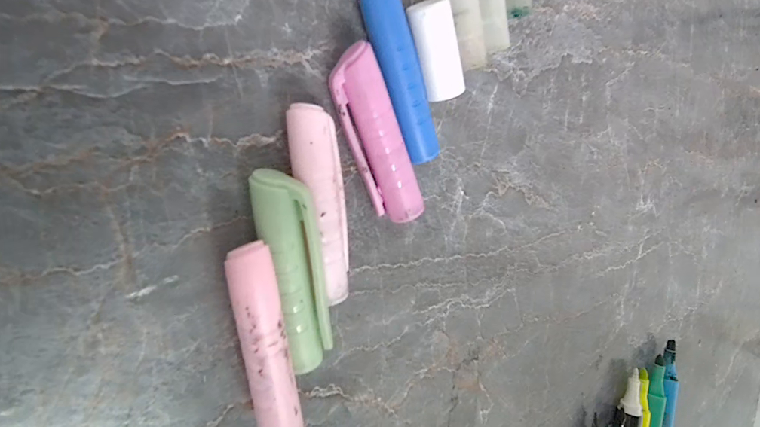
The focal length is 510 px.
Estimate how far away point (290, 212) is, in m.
0.143
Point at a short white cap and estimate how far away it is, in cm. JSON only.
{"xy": [430, 16], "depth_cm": 16.9}
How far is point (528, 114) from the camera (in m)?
0.233
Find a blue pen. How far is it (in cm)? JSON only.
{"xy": [384, 19], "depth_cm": 15.9}
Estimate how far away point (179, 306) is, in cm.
13.7
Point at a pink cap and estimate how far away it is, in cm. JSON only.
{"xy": [360, 92], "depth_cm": 15.7}
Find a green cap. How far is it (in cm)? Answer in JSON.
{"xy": [284, 214], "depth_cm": 14.2}
